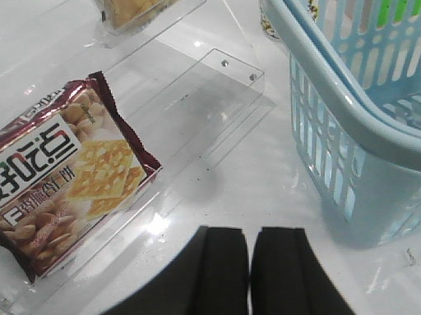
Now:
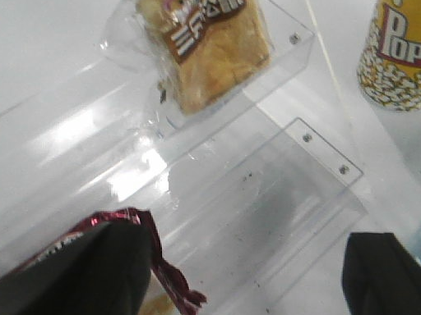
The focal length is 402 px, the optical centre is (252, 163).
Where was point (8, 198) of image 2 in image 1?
hidden
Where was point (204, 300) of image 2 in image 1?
[160, 166]
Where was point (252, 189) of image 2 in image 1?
[190, 104]
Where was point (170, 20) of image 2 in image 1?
out of view
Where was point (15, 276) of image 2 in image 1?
on the gripper
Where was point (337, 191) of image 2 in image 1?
[253, 97]
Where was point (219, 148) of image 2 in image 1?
[161, 84]
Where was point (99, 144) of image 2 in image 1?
hidden
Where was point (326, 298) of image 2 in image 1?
[250, 158]
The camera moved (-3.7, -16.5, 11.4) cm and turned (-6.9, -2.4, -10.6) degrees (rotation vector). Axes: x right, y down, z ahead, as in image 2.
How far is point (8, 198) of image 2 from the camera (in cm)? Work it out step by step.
Same point in image 1: hidden, so can't triangulate
Estimated depth ≈ 34.8 cm
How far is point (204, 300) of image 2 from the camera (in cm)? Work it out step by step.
Same point in image 1: (160, 166)
Lens distortion: small
Without the rotation = (160, 166) rotated by (6.9, 2.4, 10.6) degrees = (182, 102)
Shift in y = 102 − 300 = -198 px
Pixels from centre = 102 − 163 = -61 px
Depth = (focal length × move down − pixels from centre × move ahead) ÷ shift = (402 × (-16.5) − (-61) × 11.4) ÷ (-198) = (-6633 − (-695.4)) ÷ (-198) = -5937.6 ÷ (-198) = 30.0 cm
